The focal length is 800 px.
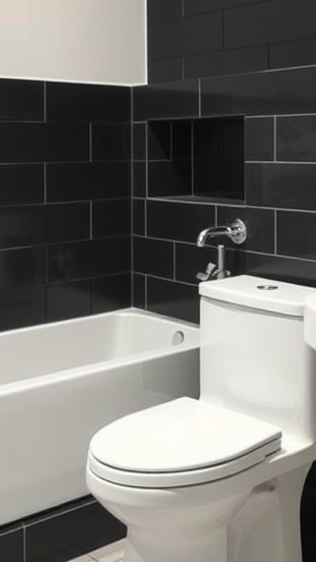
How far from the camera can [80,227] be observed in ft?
10.5

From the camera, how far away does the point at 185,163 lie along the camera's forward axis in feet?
11.0

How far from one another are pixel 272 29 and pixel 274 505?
60.6 inches

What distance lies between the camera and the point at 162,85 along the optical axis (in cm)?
315

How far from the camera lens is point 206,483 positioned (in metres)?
1.99

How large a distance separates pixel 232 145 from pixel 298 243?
71 centimetres

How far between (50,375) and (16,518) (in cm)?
44

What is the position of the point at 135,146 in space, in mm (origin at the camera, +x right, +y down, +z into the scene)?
(-93, -562, 3319)

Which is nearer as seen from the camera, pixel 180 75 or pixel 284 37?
pixel 284 37

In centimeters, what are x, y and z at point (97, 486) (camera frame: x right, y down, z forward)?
(-15, 50, 202)

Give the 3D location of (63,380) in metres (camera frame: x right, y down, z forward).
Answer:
(-0.30, 0.31, 2.54)

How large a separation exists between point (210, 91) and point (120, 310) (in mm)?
1015

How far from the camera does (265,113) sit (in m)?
2.70

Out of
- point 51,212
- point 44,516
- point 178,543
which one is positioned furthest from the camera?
point 51,212

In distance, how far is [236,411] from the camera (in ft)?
8.05

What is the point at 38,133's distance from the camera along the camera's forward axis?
3.02 m

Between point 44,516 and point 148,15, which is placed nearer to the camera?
point 44,516

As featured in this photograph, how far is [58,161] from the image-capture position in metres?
3.10

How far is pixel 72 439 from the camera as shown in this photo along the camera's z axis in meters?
2.60

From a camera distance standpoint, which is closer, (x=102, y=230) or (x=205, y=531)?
(x=205, y=531)

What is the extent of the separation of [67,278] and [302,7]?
1.37m

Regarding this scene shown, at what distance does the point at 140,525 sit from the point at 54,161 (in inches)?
60.7

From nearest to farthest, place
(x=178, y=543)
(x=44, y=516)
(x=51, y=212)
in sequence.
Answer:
(x=178, y=543)
(x=44, y=516)
(x=51, y=212)
